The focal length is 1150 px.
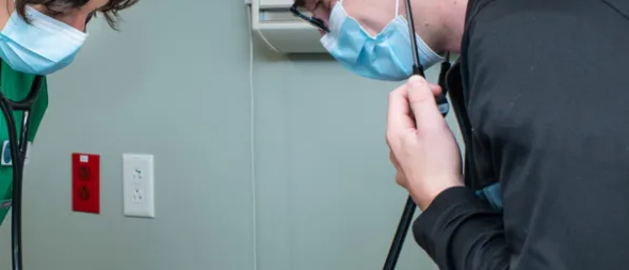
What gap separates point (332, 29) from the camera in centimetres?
111

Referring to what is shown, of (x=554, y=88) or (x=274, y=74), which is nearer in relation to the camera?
(x=554, y=88)

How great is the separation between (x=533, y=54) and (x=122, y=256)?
1468 mm

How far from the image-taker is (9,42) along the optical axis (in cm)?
132

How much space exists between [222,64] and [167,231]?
1.07ft

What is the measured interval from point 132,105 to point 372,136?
0.47 m

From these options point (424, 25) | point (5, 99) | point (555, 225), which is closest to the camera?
point (555, 225)

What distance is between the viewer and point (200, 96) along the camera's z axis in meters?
2.04

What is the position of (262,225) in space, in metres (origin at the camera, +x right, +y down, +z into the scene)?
(-0.09, 0.16, 2.01)

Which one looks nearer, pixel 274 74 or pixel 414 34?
pixel 414 34

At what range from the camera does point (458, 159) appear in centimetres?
93

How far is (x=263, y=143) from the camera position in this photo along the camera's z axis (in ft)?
6.54

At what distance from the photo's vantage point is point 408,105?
970mm

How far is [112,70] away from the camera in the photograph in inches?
83.3

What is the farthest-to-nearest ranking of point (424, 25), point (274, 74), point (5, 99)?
1. point (274, 74)
2. point (5, 99)
3. point (424, 25)

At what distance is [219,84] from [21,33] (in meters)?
0.73

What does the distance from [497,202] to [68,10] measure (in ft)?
1.94

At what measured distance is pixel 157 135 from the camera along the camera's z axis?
2.08 m

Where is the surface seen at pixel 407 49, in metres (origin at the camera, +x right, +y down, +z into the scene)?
(0.09, -0.08, 1.08)

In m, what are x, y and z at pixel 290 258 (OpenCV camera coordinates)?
(-0.04, 0.21, 1.99)

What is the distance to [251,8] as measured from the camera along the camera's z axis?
1934mm

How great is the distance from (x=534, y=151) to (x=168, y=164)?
4.53 ft

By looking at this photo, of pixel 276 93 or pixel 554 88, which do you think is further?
pixel 276 93
